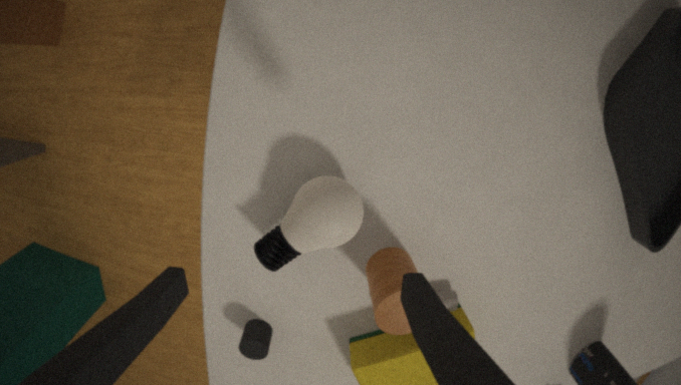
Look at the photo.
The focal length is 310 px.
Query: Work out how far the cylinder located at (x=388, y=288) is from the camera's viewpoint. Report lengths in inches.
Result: 7.5
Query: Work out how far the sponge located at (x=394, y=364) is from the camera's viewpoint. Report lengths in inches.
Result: 9.0
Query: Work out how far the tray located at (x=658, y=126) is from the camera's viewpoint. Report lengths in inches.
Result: 8.2
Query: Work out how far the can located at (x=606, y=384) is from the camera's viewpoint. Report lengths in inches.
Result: 9.3
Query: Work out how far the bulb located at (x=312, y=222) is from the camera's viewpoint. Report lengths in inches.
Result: 7.1
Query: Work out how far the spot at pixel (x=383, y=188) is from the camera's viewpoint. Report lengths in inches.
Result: 8.7
